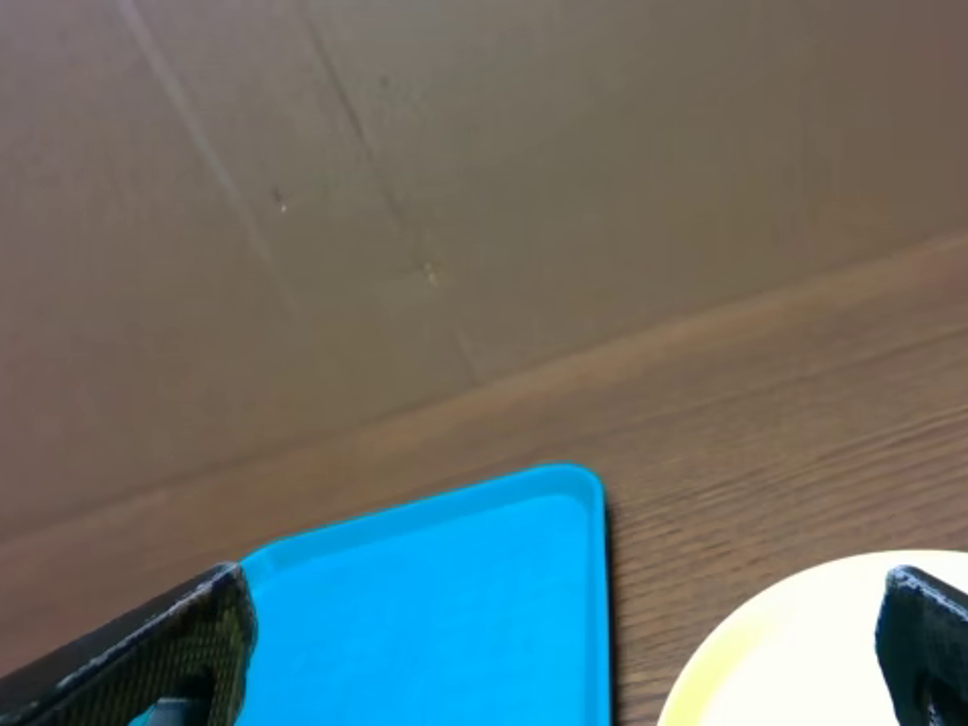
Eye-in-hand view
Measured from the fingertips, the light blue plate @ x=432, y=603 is 0.319 metres away.
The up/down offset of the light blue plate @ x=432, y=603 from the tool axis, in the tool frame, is 0.219 metres down.
